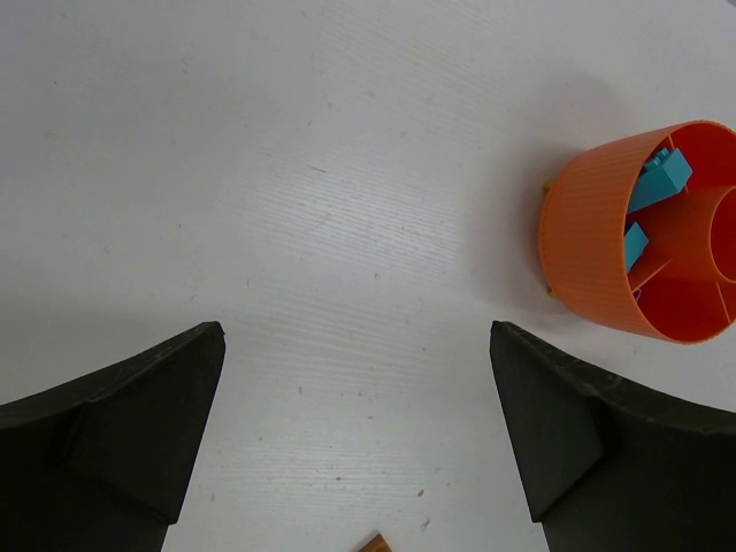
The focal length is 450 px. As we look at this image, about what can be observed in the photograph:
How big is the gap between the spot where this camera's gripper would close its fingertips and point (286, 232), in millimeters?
158

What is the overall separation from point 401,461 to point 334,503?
5.7 centimetres

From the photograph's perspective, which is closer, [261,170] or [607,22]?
[261,170]

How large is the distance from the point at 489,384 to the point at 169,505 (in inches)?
11.29

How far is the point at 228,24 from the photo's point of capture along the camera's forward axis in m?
0.270

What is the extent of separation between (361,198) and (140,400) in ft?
0.751

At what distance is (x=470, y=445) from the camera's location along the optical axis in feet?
1.171

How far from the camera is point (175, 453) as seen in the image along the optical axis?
117 mm

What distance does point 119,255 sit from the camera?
25.9cm

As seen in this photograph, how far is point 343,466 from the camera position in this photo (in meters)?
0.319

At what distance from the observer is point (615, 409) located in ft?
0.242

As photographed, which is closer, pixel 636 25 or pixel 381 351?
pixel 381 351

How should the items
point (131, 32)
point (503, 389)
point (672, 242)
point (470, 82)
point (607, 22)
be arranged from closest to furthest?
1. point (503, 389)
2. point (131, 32)
3. point (672, 242)
4. point (470, 82)
5. point (607, 22)

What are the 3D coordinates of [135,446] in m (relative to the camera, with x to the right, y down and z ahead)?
(-0.052, 0.036, 0.098)

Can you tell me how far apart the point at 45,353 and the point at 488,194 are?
0.308 m

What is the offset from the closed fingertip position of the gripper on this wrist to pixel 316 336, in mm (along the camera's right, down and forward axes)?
(-31, 20, 155)

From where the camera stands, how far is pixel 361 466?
324mm

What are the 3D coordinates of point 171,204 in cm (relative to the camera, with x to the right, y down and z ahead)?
(-11.9, -4.7, 26.7)

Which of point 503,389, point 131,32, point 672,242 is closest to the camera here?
point 503,389

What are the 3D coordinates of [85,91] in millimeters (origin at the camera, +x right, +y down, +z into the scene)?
(-158, -106, 247)

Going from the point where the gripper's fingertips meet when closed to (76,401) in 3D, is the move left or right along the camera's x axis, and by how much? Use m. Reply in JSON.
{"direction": "left", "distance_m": 0.050}

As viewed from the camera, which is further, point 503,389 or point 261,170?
point 261,170

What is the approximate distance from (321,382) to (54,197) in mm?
192

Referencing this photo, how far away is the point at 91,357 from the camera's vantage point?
0.844 feet

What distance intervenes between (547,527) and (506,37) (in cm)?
34.6

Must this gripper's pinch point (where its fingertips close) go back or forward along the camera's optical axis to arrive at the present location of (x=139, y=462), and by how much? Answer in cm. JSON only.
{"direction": "back", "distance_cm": 5.0}

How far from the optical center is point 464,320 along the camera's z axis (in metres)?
0.346
